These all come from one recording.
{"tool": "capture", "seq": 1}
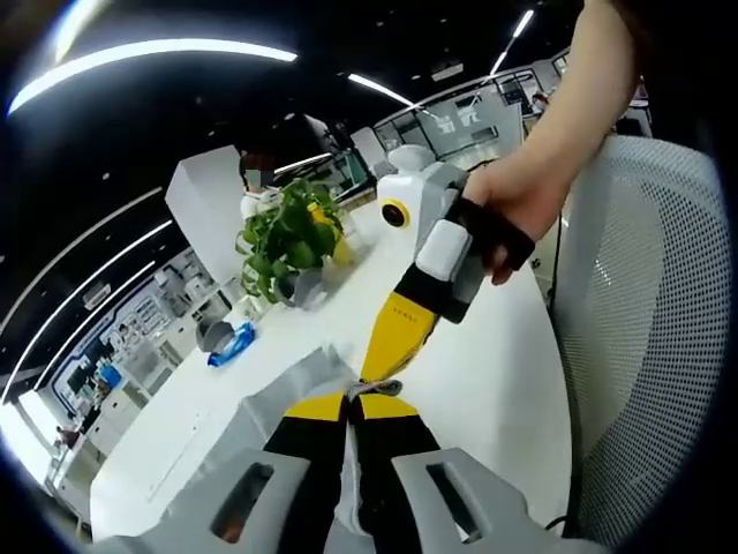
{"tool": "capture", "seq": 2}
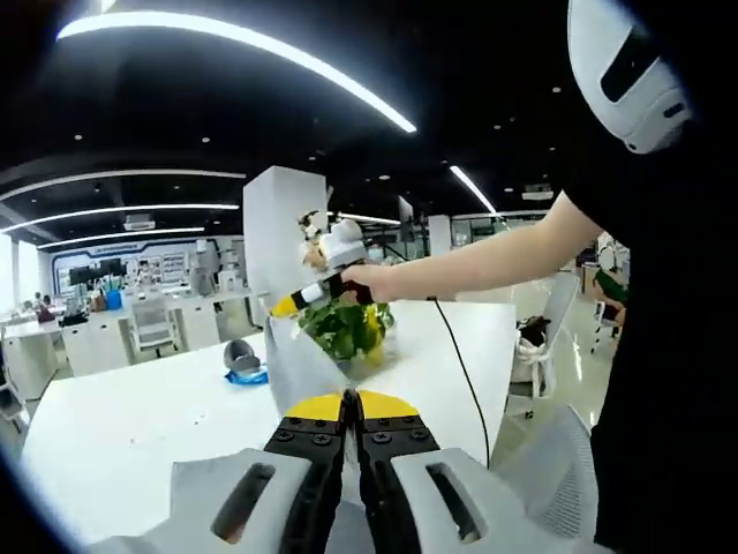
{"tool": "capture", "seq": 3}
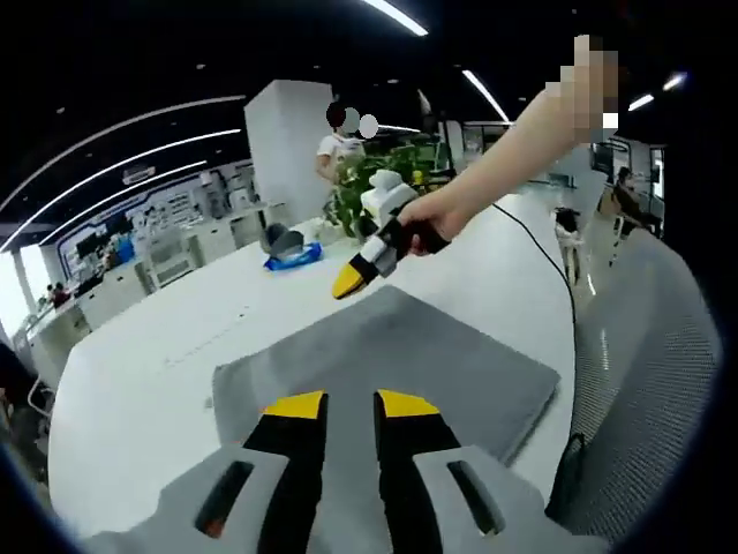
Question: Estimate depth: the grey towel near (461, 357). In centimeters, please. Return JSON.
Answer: {"answer_cm": 29.4}

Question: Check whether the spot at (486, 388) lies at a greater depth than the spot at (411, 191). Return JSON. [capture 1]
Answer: {"answer": true}

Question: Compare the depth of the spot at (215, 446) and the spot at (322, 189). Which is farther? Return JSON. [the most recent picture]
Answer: {"answer": "spot at (322, 189)"}

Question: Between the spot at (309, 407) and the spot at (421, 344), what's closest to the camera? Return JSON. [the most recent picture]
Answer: {"answer": "spot at (309, 407)"}

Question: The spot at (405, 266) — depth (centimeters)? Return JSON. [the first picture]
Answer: {"answer_cm": 52.3}

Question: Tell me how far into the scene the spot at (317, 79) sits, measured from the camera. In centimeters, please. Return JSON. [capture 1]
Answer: {"answer_cm": 276.4}

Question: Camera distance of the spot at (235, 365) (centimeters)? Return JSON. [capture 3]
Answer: {"answer_cm": 33.9}

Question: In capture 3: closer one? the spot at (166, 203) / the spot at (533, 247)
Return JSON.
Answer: {"answer": "spot at (533, 247)"}

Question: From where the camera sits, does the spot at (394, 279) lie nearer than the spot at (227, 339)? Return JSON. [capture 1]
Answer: {"answer": true}

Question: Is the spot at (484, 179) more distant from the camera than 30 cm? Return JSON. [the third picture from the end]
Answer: {"answer": false}

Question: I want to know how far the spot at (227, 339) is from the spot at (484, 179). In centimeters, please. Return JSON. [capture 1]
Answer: {"answer_cm": 66.5}

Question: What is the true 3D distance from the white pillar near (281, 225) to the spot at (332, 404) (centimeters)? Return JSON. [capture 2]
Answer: {"answer_cm": 361.9}

